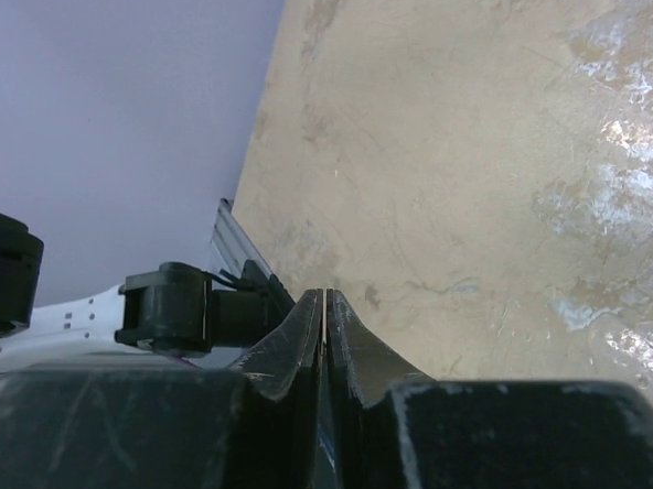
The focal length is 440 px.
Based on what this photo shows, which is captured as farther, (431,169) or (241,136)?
(241,136)

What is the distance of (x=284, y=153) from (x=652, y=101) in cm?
40.3

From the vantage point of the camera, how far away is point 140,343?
0.401m

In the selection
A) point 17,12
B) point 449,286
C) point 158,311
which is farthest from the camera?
point 17,12

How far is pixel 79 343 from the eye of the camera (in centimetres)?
41.7

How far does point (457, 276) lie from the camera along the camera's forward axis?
0.270 meters

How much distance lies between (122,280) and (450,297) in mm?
589

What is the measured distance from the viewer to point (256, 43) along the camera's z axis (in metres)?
0.639

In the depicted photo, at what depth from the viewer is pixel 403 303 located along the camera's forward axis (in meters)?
0.311

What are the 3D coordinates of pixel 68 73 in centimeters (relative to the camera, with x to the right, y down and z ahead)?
(-33.7, -22.5, 56.3)

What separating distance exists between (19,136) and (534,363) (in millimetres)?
654

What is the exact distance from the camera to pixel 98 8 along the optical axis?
55.0 centimetres

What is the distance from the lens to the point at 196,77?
0.626 m

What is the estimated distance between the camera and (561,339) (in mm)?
208

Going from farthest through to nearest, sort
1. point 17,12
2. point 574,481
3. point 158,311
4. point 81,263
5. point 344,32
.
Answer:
1. point 81,263
2. point 17,12
3. point 344,32
4. point 158,311
5. point 574,481

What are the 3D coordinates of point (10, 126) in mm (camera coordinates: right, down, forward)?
(-413, -155, 561)

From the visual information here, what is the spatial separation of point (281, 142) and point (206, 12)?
229 millimetres

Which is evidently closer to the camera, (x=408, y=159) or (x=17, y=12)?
(x=408, y=159)

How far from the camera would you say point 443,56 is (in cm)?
30.5

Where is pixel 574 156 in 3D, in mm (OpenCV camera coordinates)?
(123, -43, 213)

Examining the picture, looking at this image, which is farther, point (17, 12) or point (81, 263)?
point (81, 263)

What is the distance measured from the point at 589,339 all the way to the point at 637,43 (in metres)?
0.136

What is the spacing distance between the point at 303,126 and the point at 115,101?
0.292m
